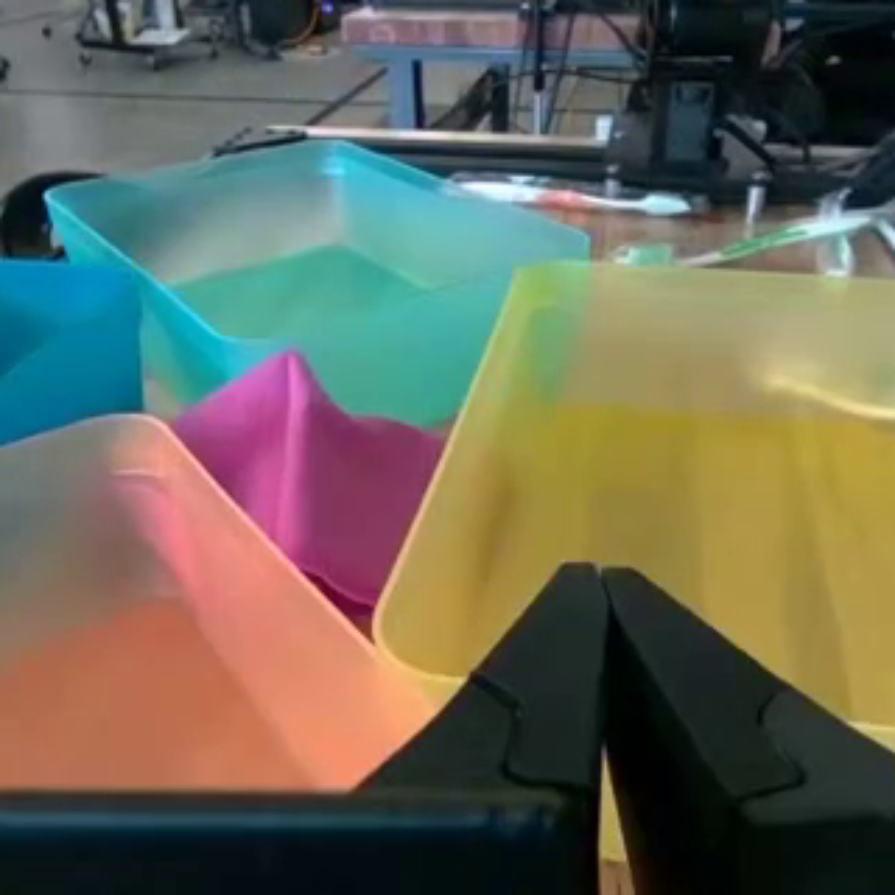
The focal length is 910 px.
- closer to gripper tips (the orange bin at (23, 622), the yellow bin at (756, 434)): orange bin
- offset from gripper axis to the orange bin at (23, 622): 18.7 cm left, 10.6 cm down
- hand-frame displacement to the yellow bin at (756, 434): 10.9 cm right, 8.5 cm down, 33.9 cm forward
